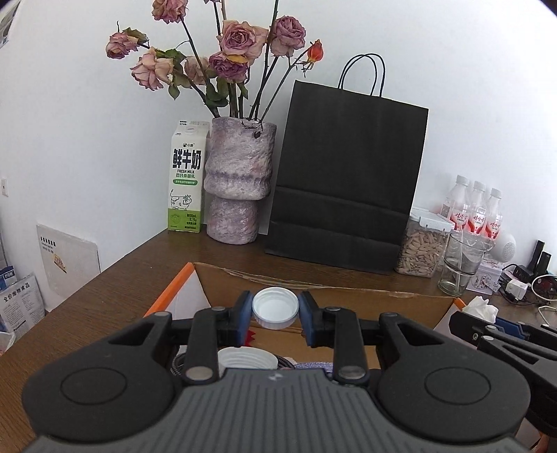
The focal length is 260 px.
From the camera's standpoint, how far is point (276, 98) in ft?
1.635

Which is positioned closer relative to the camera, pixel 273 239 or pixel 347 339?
pixel 347 339

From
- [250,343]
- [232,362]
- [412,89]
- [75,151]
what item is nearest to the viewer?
[232,362]

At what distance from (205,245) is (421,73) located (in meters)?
0.608

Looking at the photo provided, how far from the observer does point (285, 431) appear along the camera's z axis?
0.131 feet

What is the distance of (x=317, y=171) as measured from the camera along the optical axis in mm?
447

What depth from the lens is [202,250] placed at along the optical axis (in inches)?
18.49

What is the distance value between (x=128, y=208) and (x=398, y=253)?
695 mm

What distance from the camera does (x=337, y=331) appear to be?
0.084 meters

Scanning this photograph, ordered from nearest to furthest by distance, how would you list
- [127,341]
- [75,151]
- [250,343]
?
[127,341]
[250,343]
[75,151]

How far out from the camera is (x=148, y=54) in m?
0.306

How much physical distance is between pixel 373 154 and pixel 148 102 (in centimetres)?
54.8

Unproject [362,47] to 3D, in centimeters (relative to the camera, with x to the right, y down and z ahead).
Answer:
(18.9, -40.8, 44.2)

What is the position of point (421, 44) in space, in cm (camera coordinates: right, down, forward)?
(33.5, -43.7, 41.2)

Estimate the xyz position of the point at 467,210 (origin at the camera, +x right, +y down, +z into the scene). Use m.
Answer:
(0.437, -0.050, 0.477)

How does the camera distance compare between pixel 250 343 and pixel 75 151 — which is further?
pixel 75 151

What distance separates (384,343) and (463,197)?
0.565 metres

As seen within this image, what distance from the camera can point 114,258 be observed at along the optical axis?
2.345 feet

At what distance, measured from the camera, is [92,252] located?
72.4 centimetres

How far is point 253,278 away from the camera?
0.274 meters

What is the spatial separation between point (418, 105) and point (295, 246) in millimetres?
419

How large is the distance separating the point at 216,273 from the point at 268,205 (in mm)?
289

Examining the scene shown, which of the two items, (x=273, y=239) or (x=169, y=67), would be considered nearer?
(x=169, y=67)
